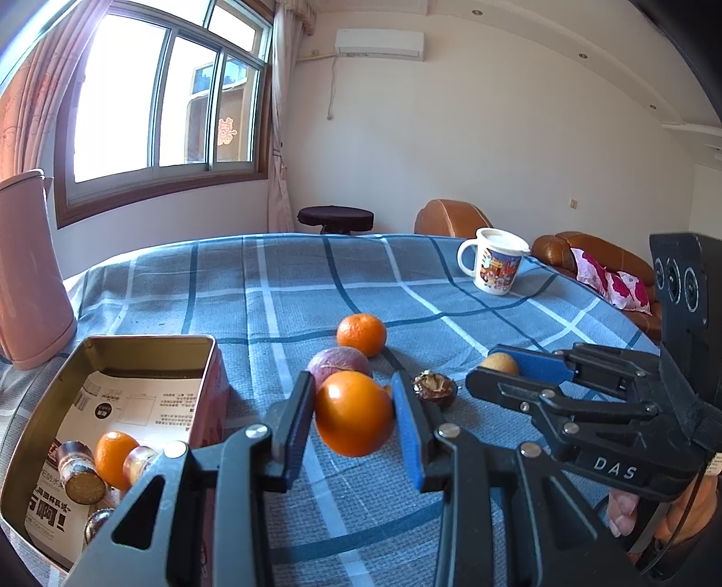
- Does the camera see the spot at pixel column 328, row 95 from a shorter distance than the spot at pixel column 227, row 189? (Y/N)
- N
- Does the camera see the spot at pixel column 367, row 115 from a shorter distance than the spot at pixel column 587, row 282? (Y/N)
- N
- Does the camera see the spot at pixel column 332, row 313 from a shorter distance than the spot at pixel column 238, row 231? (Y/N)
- Y
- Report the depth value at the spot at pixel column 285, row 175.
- 7.7 feet
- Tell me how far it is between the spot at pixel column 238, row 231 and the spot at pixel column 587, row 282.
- 9.3 feet
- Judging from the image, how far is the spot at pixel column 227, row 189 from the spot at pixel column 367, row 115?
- 4.6 feet
